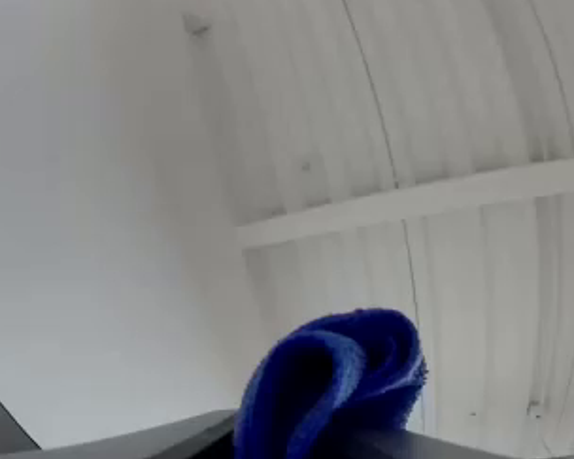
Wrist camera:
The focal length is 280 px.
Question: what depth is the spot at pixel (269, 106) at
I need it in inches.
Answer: 47.1 inches

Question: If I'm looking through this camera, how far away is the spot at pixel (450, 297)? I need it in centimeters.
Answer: 103.4 centimeters

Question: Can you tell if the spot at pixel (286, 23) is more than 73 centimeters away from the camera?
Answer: yes

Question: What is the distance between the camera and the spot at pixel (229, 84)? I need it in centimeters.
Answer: 124.7 centimeters

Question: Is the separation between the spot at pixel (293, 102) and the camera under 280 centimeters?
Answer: yes

